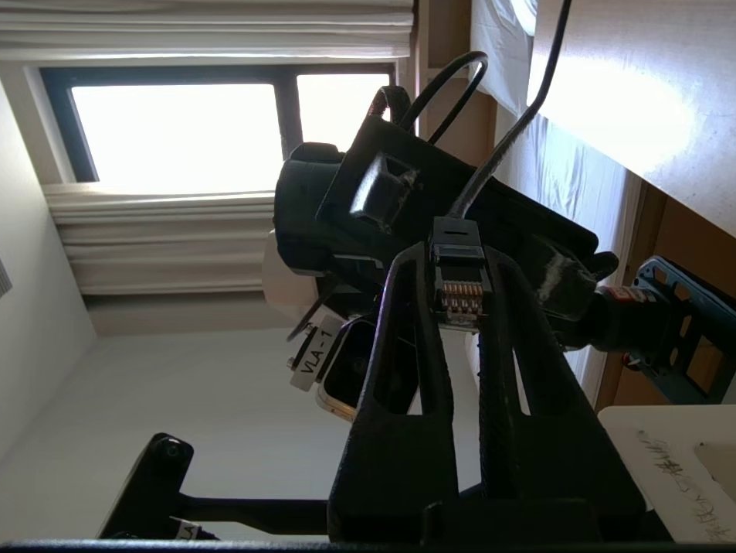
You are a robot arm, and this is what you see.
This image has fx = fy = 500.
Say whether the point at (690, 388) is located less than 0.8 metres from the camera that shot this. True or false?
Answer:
True
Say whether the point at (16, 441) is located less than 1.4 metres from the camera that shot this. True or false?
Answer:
False
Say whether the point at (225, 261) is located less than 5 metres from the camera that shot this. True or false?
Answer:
True
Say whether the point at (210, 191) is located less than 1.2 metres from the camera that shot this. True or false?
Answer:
False
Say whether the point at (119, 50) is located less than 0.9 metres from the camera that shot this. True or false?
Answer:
False
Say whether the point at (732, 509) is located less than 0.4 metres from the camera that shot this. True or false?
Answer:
True
